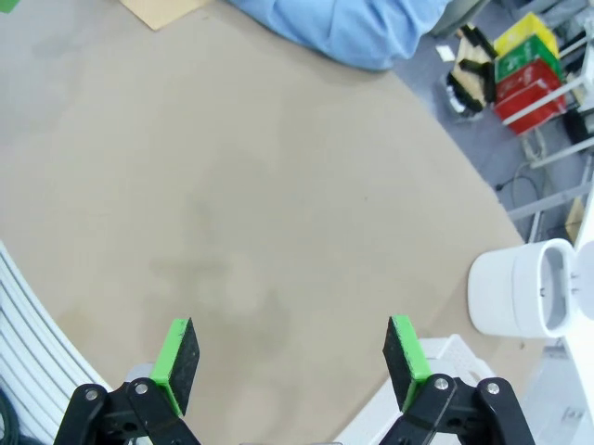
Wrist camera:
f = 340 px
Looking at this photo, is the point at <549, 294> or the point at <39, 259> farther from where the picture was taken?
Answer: That's the point at <549, 294>.
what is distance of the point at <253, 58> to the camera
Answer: Maybe 428 mm.
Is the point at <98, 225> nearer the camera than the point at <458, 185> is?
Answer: Yes
